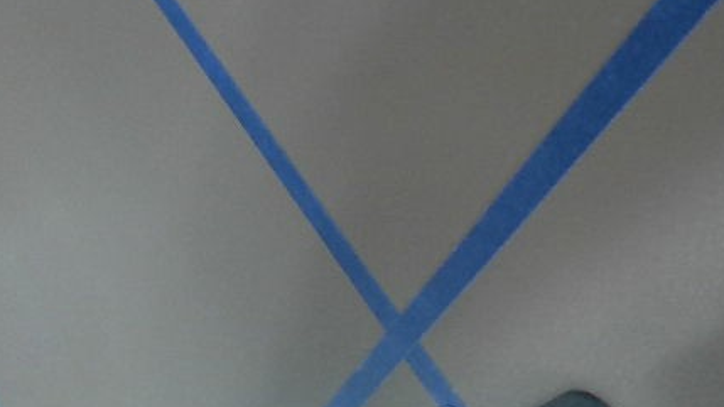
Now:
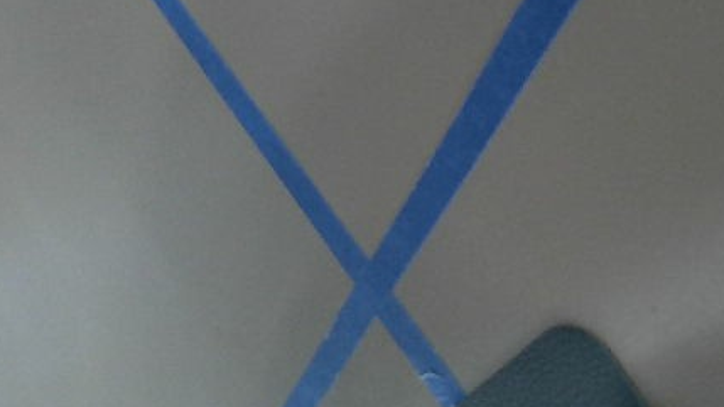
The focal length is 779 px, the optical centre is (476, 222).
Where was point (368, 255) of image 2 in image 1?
[399, 311]
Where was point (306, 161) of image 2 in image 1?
[346, 229]
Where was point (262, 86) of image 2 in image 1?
[309, 163]
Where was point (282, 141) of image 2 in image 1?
[325, 209]
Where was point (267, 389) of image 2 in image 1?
[298, 404]
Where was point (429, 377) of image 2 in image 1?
out of view
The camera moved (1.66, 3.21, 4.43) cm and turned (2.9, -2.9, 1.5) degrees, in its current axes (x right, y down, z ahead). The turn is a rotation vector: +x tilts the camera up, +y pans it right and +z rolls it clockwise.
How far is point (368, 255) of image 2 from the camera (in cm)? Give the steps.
In image 1: (399, 311)
Lens distortion: small
With the camera's turn undone = (399, 311) rotated by (-2.9, 2.9, -1.5) degrees = (441, 352)
Shift in y = 352 − 255 = 97 px
Pixels from centre = 352 − 222 = 130 px
Depth = (focal length × move down − pixels from centre × move ahead) / shift = (779 × 3.21 − 130 × 4.43) / 97 = (2500.59 − 575.9) / 97 = 1924.69 / 97 = 19.8 cm
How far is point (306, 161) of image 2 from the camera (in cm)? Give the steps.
In image 1: (346, 229)
Lens distortion: small
With the camera's turn undone = (346, 229) rotated by (-2.9, 2.9, -1.5) degrees = (387, 271)
Shift in y = 271 − 161 = 110 px
Pixels from centre = 271 − 222 = 49 px
Depth = (focal length × move down − pixels from centre × move ahead) / shift = (779 × 3.21 − 49 × 4.43) / 110 = (2500.59 − 217.07) / 110 = 2283.52 / 110 = 20.8 cm
